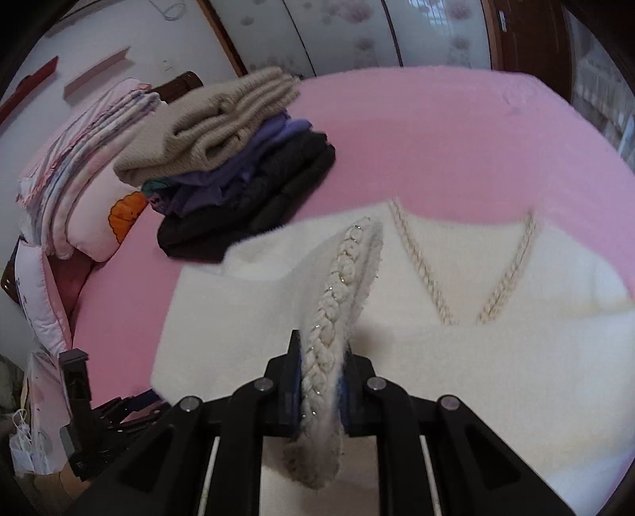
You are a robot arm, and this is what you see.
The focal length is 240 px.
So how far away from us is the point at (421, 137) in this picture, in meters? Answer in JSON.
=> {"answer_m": 0.379}
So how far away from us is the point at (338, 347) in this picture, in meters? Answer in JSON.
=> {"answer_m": 0.099}
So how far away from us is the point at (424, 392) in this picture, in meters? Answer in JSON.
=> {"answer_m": 0.164}
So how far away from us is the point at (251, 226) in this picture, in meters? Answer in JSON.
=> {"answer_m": 0.321}
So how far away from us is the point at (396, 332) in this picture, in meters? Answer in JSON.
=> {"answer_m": 0.203}
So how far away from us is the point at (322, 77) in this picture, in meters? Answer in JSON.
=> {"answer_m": 0.937}
